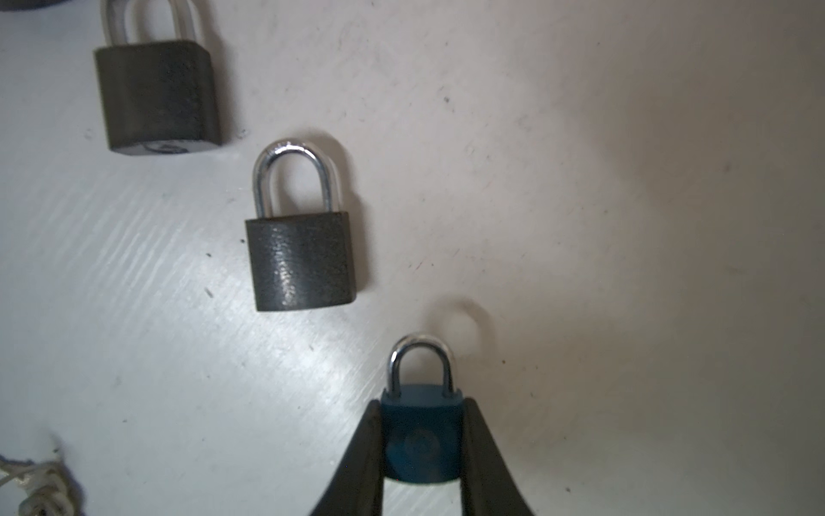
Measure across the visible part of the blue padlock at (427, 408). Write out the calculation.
Physical span: about 2.4 cm
Opposite edges: (381, 408), (462, 408)
Span in pixels = 462 - 381 = 81 px
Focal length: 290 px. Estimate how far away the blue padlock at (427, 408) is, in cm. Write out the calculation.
Depth = focal length * physical span / span in pixels = 290 * 2.4 / 81 = 8.6 cm
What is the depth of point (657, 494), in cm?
10.9
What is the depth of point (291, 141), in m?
0.091
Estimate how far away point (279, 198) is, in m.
0.099
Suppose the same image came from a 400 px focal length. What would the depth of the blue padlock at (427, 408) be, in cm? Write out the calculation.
Depth = focal length * physical span / span in pixels = 400 * 2.4 / 81 = 11.9 cm
